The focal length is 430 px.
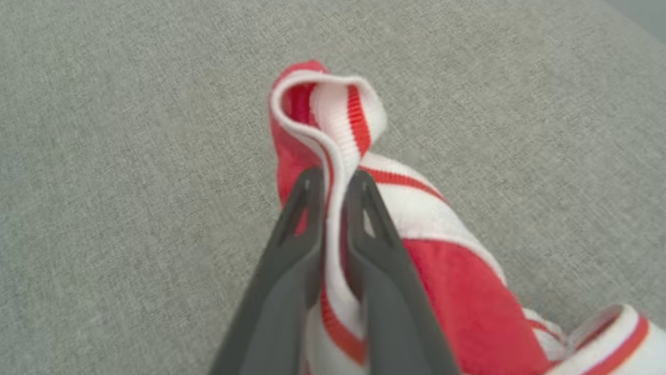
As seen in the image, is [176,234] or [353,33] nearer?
[176,234]

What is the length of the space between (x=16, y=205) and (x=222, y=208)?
0.340 feet

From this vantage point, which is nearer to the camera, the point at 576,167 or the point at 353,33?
the point at 576,167

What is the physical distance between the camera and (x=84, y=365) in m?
0.173

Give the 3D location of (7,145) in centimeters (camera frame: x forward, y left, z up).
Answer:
(21.5, 17.1, 2.2)

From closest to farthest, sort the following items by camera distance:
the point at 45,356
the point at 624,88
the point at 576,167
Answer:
the point at 45,356 < the point at 576,167 < the point at 624,88

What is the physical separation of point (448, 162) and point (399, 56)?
2.65 inches

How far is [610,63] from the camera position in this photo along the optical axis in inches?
9.27

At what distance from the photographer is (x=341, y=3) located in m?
0.246

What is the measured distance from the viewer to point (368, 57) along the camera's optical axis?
0.748ft

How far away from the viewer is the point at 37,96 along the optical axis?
0.226 m

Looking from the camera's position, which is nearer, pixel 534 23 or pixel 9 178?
pixel 9 178

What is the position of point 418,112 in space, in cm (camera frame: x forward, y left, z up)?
(21.3, -4.3, 3.7)

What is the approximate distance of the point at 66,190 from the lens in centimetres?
20.2

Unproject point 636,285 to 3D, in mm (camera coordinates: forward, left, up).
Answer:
(180, -123, -39)

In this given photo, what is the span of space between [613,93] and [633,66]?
3.1cm

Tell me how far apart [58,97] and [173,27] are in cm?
7.4

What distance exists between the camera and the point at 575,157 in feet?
0.673

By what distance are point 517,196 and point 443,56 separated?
85mm

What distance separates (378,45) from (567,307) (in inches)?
6.00

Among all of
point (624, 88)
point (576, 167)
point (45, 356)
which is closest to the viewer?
point (45, 356)

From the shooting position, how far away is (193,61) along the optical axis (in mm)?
230

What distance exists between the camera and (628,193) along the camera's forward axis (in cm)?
19.8
